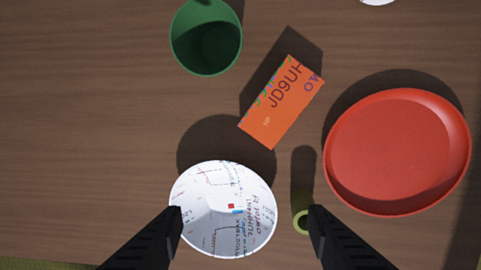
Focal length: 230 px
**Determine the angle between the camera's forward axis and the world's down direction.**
~16°

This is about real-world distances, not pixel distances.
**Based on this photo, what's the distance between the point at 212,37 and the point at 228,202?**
~210 millimetres

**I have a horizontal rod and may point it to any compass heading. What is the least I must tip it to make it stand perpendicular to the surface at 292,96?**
~90°

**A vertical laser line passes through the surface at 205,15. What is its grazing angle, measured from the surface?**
~12°

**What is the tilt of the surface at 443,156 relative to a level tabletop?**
~0°

